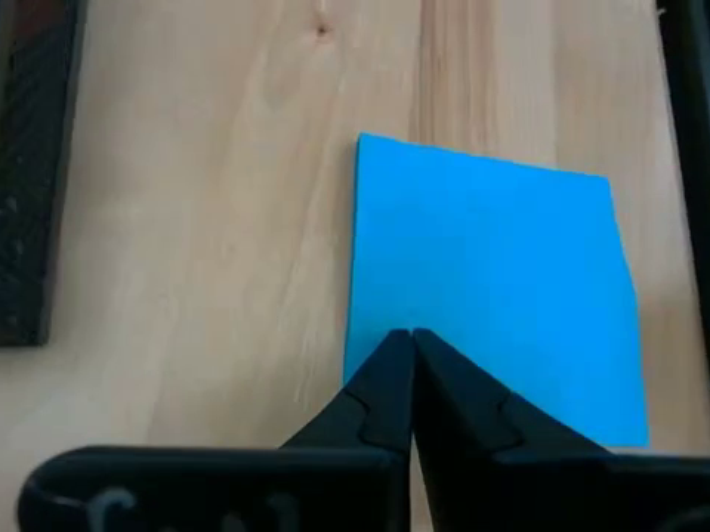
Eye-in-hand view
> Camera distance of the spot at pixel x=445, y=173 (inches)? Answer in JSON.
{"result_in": 5.5}
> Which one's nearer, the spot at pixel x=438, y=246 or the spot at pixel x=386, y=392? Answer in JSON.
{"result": "spot at pixel x=386, y=392"}
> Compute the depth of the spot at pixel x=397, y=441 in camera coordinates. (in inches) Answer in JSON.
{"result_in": 2.3}
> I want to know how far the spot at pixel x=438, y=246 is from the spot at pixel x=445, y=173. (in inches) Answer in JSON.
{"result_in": 0.9}
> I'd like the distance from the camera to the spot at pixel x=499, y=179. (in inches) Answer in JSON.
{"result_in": 5.7}
